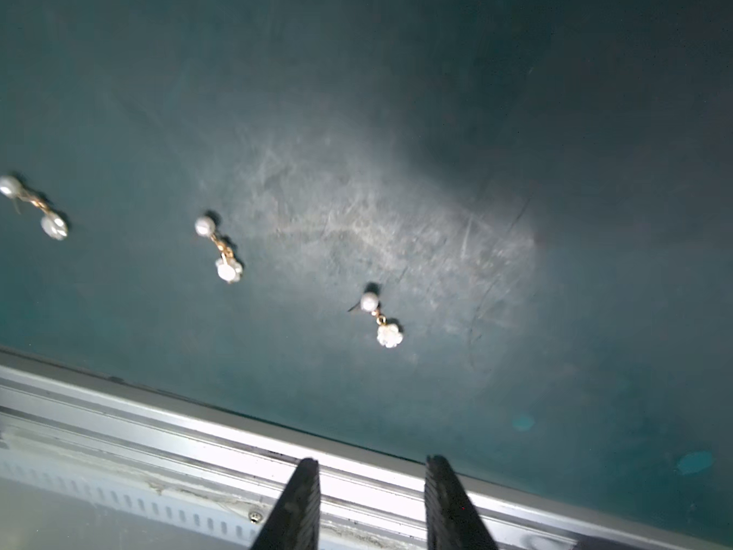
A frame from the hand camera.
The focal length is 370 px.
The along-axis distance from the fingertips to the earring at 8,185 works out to 10.4 centimetres.
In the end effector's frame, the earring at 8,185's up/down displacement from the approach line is 4.7 centimetres up.
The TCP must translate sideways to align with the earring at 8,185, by 16.3 centimetres to the left.
